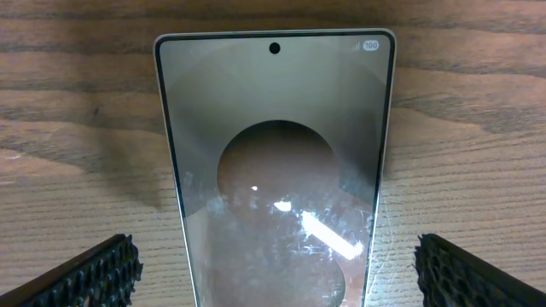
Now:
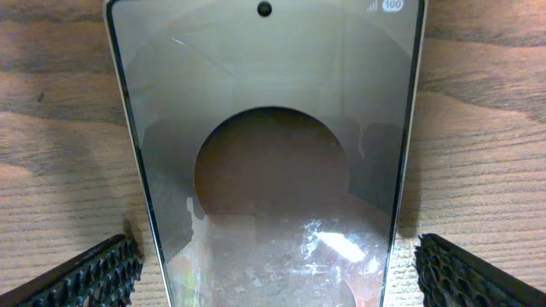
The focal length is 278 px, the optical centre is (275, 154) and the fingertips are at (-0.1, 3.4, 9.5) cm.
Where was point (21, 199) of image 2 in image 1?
[74, 191]
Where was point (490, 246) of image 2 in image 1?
[456, 234]
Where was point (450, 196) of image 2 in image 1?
[422, 192]
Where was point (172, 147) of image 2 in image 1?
[201, 151]
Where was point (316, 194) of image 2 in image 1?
[312, 188]
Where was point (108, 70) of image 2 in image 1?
[150, 90]
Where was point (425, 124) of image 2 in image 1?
[399, 133]
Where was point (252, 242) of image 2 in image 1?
[261, 228]
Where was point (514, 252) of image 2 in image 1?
[477, 239]
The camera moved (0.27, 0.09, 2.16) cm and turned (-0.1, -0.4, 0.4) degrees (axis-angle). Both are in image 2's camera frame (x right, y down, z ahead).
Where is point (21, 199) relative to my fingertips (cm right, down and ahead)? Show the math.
Match in image 1: (74, 191)
Lens distortion: small
Without the rotation = (74, 191) rotated by (0.1, 0.4, -0.4) degrees = (77, 192)
Parallax in x = 77 - 21 = 56 px
Pixels from centre = 77 - 275 = -198 px
Depth = (focal length × move right - pixels from centre × move ahead) / parallax = (278 × 0.27 - (-198) × 2.16) / 56 = (75.06 - (-427.68)) / 56 = 502.74 / 56 = 9.0 cm
Right of the camera = (x - centre x) × depth / focal length = (21 - 275) × 9.0 / 278 = -8.2 cm
Down from the camera = (y - centre y) × depth / focal length = (199 - 154) × 9.0 / 278 = 1.5 cm
Offset = (right, down, depth) - fingertips = (-8.2, 1.5, 9.0) - (-0.1, 3.4, 9.5) = (-8.1, -1.9, -0.5) cm
Between the fingers? no
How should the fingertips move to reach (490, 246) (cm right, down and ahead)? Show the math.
Match in image 1: (456, 234)
Lens distortion: small
Without the rotation = (456, 234) rotated by (0.1, 0.4, -0.4) degrees = (459, 233)
Parallax in x = 459 - 490 = -31 px
Pixels from centre = 459 - 275 = 184 px
Depth = (focal length × move right - pixels from centre × move ahead) / parallax = (278 × 0.27 - 184 × 2.16) / (-31) = (75.06 - 397.44) / (-31) = -322.38 / (-31) = 10.4 cm
Right of the camera ≈ 8.2 cm
Down from the camera ≈ 3.5 cm
Offset = (right, down, depth) - fingertips = (8.2, 3.5, 10.4) - (-0.1, 3.4, 9.5) = (8.3, 0.1, 0.9) cm
Between the fingers? no
